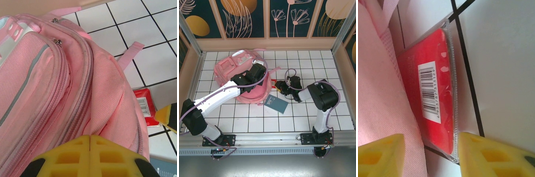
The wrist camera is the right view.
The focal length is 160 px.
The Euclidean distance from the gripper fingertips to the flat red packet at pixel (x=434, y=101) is 2.6 cm.
